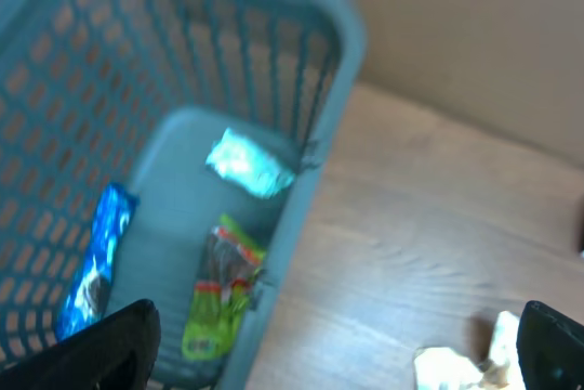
If this photo were mirrored by mistake, on which side of the pale mint packet located at [241, 161] would the blue packet located at [85, 303] appear, right or left?
Answer: right
If this photo were rotated 180 degrees, which would then sit nearer the bottom edge, the pale mint packet located at [241, 161] or the blue packet located at [85, 303]?
Answer: the pale mint packet
Supposing the image were spun a quarter turn twice, would the pale mint packet located at [241, 161] lie to the left or right of the blue packet located at [85, 303]?
Answer: left
Which of the blue packet located at [85, 303] or the pale mint packet located at [241, 161] leaves more empty space between itself and the bottom of the image?
Answer: the pale mint packet
